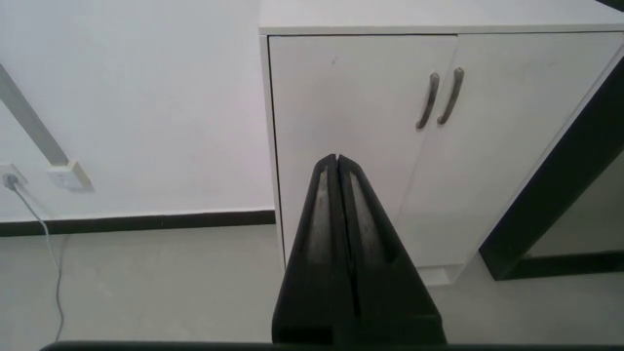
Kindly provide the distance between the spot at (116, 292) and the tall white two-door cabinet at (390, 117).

36.9 inches

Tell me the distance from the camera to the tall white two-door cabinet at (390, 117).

19.5 inches

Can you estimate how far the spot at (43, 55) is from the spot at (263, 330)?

32.6 inches

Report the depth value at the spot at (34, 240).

41.3 inches

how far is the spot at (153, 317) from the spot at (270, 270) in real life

13.8 inches

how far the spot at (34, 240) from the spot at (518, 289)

62.0 inches

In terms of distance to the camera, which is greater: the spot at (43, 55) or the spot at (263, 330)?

the spot at (263, 330)

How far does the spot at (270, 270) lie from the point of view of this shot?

39.6 inches

